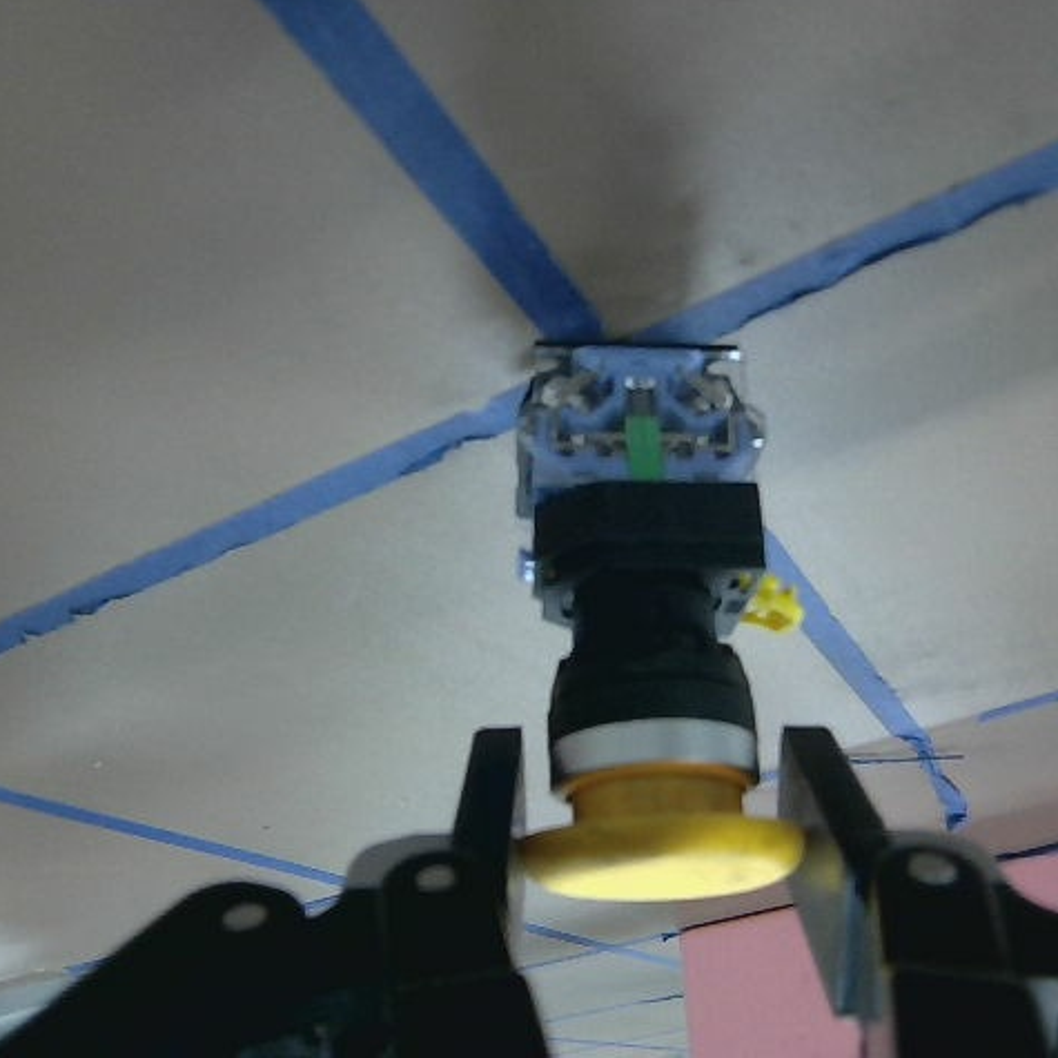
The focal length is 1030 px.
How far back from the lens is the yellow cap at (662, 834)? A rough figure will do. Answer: 13 cm
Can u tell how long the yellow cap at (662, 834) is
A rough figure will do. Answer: 3 cm
